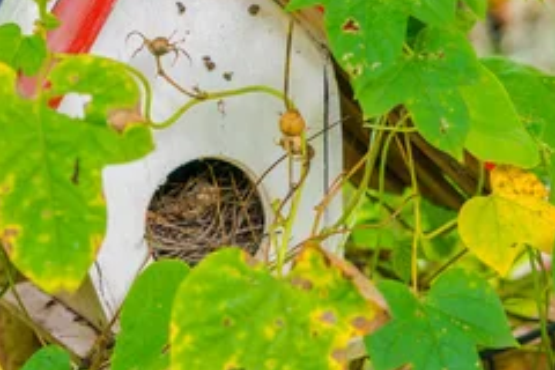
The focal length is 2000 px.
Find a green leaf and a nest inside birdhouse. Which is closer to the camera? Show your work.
Green leaf: pixel (42, 158), depth: about 76.9 cm
Nest inside birdhouse: pixel (204, 211), depth: about 90.7 cm
Compare the depths: 76.9 < 90.7
Closer: green leaf
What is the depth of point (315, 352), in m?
0.785
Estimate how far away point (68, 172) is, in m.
0.768
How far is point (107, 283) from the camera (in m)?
0.872
